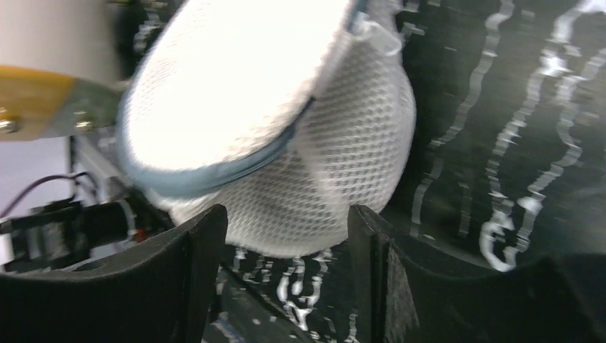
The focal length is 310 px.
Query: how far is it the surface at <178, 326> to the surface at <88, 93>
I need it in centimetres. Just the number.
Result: 36.5
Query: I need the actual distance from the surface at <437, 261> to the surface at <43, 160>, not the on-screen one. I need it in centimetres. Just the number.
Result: 80.0
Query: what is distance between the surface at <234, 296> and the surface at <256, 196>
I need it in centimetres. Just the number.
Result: 22.7
